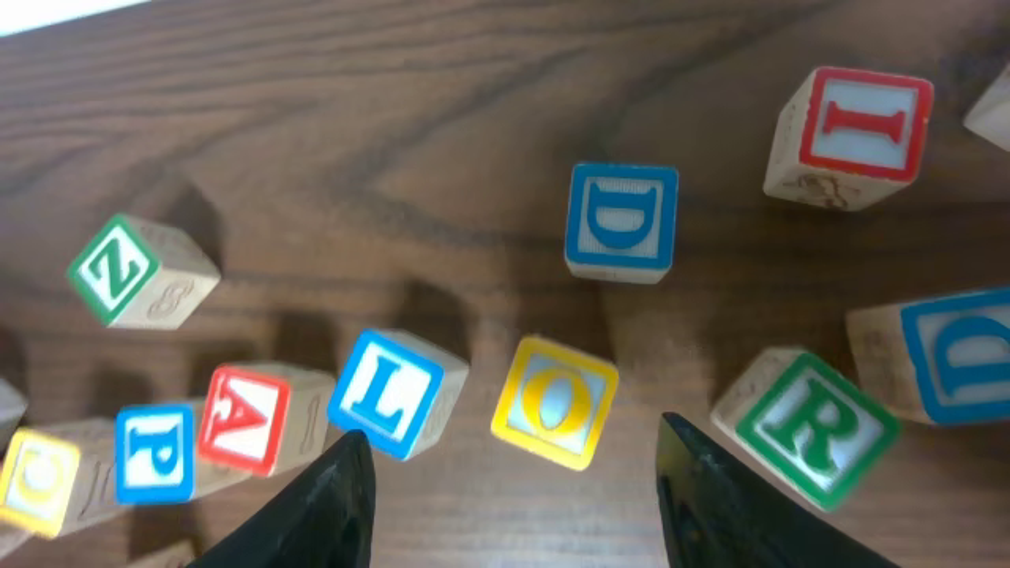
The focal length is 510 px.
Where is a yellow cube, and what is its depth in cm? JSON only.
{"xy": [553, 411], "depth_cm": 14.4}
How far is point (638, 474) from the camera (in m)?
0.166
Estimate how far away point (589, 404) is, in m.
0.142
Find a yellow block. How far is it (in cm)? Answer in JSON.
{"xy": [43, 458], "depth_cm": 17.6}
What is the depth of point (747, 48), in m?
0.177
